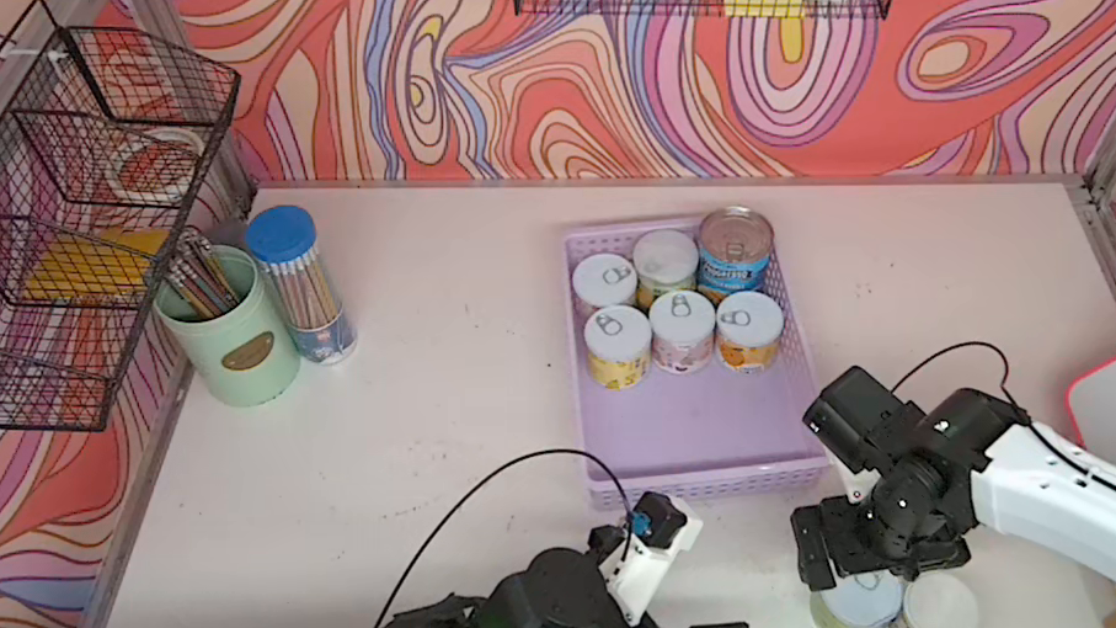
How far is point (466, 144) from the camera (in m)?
1.215
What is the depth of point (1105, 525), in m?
0.512
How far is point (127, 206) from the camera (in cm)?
84.4
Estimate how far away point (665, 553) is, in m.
0.660
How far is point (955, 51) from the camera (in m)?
1.119
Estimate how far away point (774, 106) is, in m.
1.183
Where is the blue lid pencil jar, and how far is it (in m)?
(283, 243), 0.901 m
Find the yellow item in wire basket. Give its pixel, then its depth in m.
(107, 265), 0.725 m
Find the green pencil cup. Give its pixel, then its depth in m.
(214, 305), 0.937 m
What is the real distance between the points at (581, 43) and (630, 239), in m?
0.248
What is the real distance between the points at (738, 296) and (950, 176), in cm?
43.7
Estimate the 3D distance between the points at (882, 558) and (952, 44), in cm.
66.0
